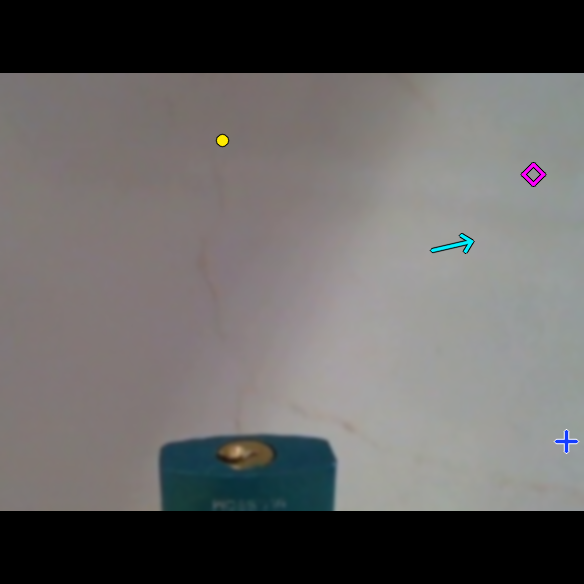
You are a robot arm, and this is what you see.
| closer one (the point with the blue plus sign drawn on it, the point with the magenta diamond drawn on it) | The point with the blue plus sign drawn on it |
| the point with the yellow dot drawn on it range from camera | 23.7 centimetres |
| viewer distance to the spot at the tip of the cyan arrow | 21.3 centimetres |
